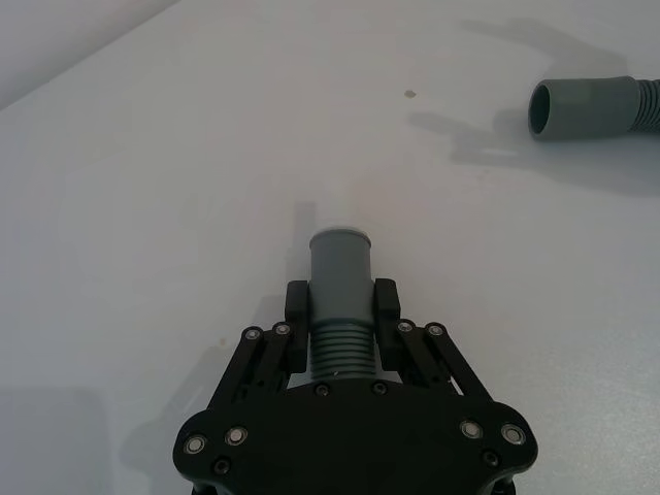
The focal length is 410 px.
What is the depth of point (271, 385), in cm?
12.1
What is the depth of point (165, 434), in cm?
14.0
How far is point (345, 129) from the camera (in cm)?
19.5
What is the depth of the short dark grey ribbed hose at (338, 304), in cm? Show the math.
True span ≈ 2.3 cm
Edges: (310, 305), (372, 303)
Apparent span = sqrt((372 - 310)^2 + (305 - 303)^2) = 62 px
Distance from the camera = focal length * true span / apparent span = 410 * 2.3 / 62 = 15.2 cm
